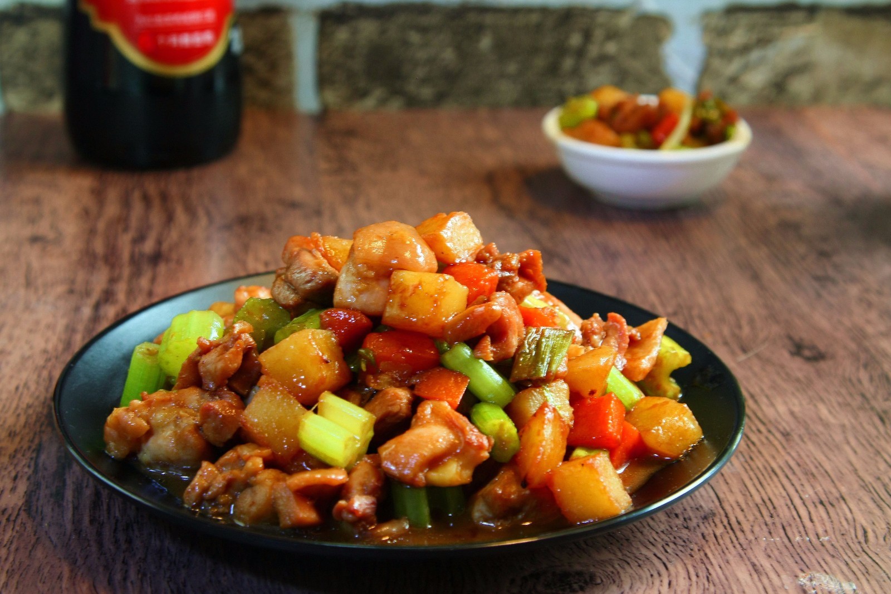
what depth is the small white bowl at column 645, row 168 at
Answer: 66.0 cm
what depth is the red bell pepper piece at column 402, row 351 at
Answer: 39.1 cm
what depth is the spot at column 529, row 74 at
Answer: 89.2 cm
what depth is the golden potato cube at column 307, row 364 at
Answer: 38.6 cm
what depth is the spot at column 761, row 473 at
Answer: 43.9 cm
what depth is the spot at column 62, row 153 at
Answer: 76.8 cm
